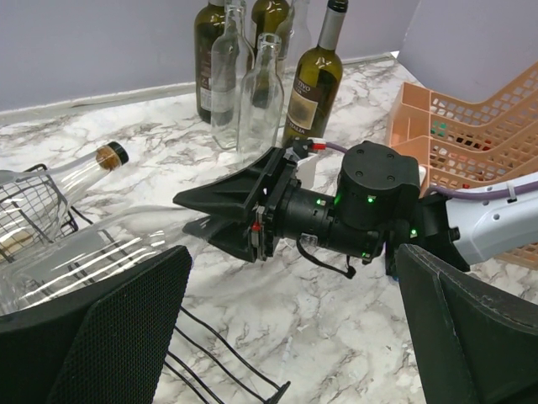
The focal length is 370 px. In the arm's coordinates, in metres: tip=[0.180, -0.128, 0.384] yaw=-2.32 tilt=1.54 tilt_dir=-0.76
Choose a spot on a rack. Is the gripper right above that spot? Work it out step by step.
Rack: at (8, 211)
Going straight down, the gripper lands: below the picture
Error right in the picture ≈ -0.269 m
Error up in the picture ≈ 0.161 m
Picture right, in the arm's axes = (cos(yaw), sin(yaw)) = (cos(-2.32), sin(-2.32)) = (-0.681, -0.732)
Picture up, in the arm's axes = (-sin(yaw), cos(yaw)) = (0.732, -0.681)
Move = error right × picture right + error up × picture up = -0.269 × (-0.681, -0.732) + 0.161 × (0.732, -0.681) = (0.301, 0.087) m
New position = tip + move = (0.180, -0.128) + (0.301, 0.087) = (0.481, -0.041) m
Distance to move = √(0.301² + 0.087²) = 0.313 m
Lined up (within 0.02 m)? 0.313 ≥ 0.02, so no
